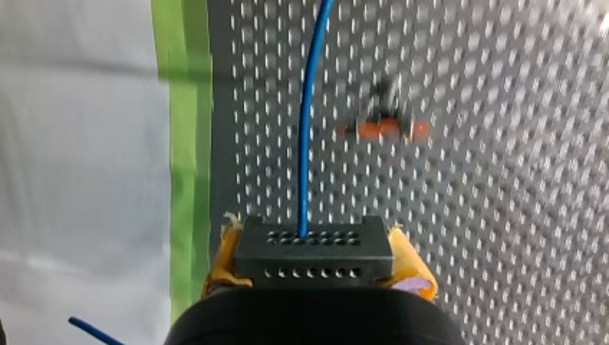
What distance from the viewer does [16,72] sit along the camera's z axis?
1.380 feet

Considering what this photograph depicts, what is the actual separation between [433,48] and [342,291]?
11.47 inches

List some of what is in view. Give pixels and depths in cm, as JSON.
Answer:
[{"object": "small black perforated block", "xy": [313, 252], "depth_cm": 12.0}]

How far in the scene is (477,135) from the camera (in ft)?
1.15

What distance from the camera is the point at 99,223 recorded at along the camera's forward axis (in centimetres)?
46.1

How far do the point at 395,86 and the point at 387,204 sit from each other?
102mm

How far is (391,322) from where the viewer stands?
0.08m

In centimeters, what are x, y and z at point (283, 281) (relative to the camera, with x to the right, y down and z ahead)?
(-0.6, 2.7, 12.0)

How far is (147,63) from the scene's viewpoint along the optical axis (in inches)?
15.19

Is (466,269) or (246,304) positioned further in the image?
(466,269)

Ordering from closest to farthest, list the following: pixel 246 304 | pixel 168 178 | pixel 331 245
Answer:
pixel 246 304, pixel 331 245, pixel 168 178

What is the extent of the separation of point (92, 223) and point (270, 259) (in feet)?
1.34

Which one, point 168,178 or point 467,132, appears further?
point 168,178

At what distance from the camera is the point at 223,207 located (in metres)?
0.42

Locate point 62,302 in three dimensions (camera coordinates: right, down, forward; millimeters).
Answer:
(-289, 140, 515)

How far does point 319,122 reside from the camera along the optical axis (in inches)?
14.57

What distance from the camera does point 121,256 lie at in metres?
0.47

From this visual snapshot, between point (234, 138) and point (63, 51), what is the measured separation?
0.587 feet
